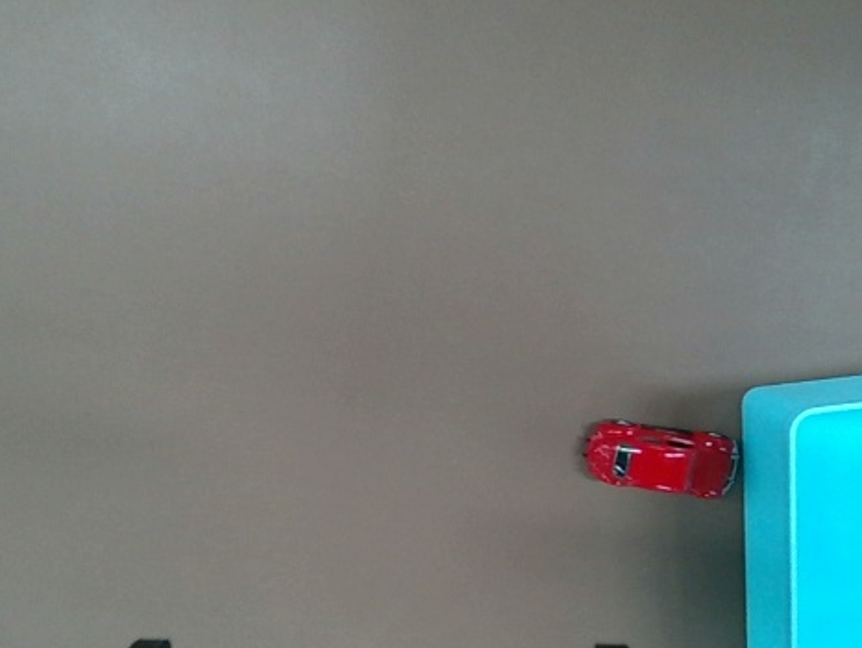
how wide would u say the tiny glossy red beetle car is
Answer: 4 cm
Find the distance between the tiny glossy red beetle car and the camera.
Answer: 50 cm
how long is the tiny glossy red beetle car
Answer: 11 cm
